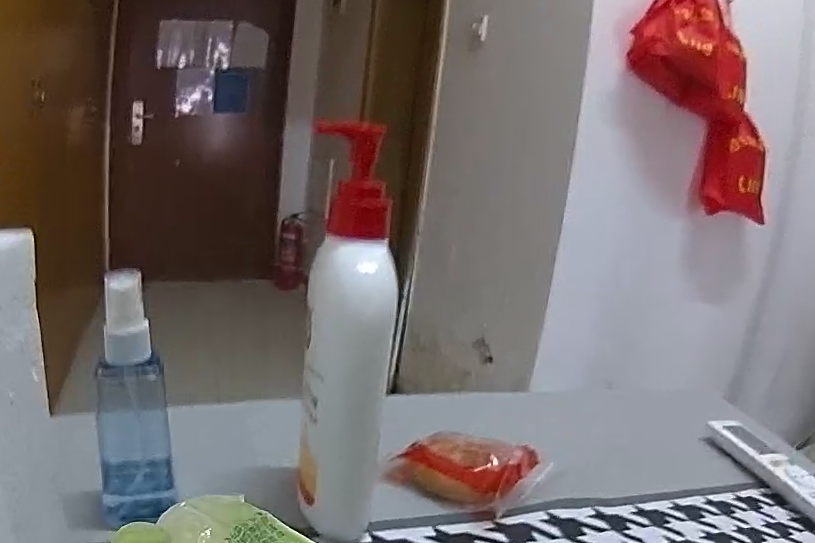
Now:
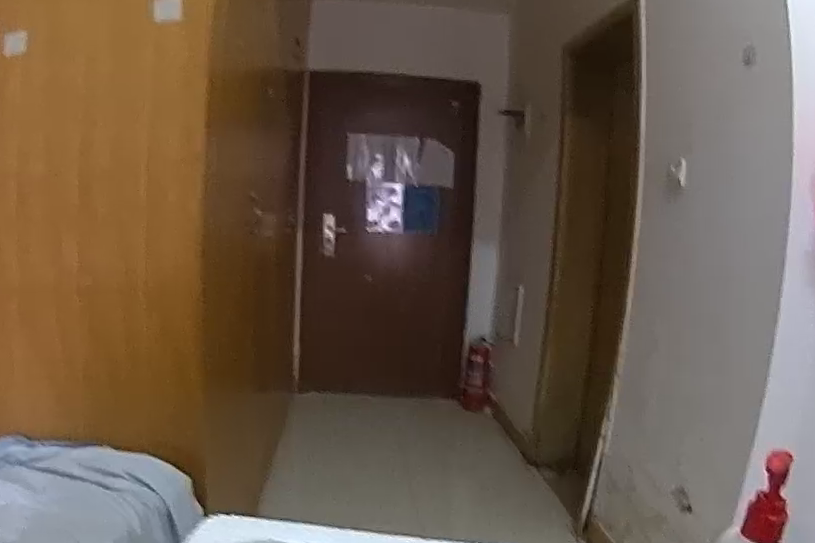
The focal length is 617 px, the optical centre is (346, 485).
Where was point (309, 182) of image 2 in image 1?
[118, 71]
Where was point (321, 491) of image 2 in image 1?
hidden
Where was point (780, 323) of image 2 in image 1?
[576, 163]
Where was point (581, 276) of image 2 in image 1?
[389, 145]
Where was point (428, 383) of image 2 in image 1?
[241, 264]
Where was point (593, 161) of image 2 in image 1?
[405, 32]
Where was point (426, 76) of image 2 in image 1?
out of view
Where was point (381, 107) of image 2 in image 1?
out of view
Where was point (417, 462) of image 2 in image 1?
[223, 340]
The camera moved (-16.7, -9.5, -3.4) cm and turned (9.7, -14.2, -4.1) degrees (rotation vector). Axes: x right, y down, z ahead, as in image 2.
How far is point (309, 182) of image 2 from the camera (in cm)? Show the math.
Same point in image 1: (118, 71)
Lens distortion: too large to triangulate
Depth ≈ 338.2 cm
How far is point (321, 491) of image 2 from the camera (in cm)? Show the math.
Same point in image 1: hidden, so can't triangulate
Depth ≈ 252.9 cm
